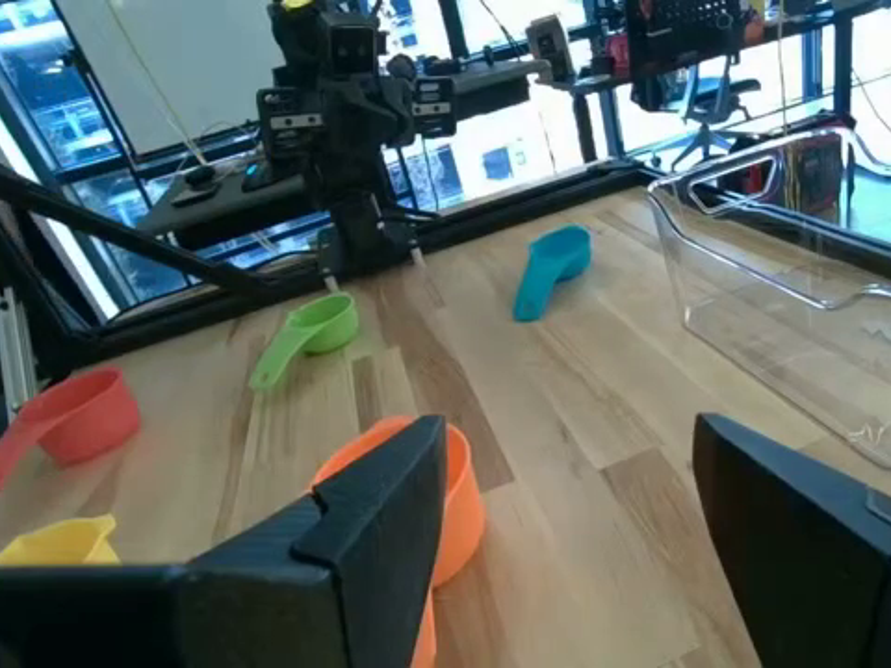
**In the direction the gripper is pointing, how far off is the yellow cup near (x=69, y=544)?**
18.3 cm

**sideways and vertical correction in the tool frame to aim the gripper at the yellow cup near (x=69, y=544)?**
27.2 cm to the left, then 17.8 cm down

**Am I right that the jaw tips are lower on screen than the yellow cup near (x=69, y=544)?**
no

